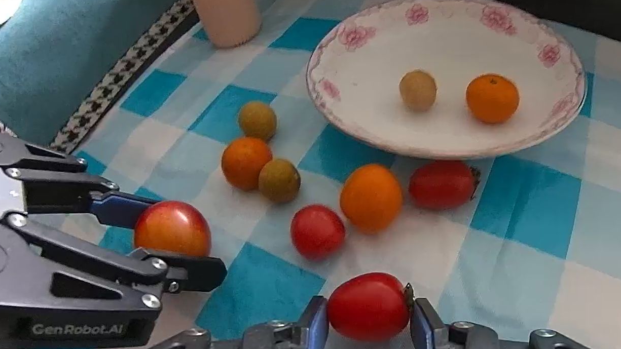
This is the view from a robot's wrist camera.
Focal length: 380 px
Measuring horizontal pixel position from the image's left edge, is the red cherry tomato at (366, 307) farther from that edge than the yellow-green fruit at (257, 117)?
yes

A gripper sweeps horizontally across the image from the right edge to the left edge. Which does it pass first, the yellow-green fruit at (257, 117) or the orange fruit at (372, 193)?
the orange fruit

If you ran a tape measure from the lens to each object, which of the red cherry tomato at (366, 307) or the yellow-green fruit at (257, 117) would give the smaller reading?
the red cherry tomato

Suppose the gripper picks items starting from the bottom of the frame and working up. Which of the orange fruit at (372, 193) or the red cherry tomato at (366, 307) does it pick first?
the red cherry tomato

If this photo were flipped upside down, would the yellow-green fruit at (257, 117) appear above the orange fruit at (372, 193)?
no

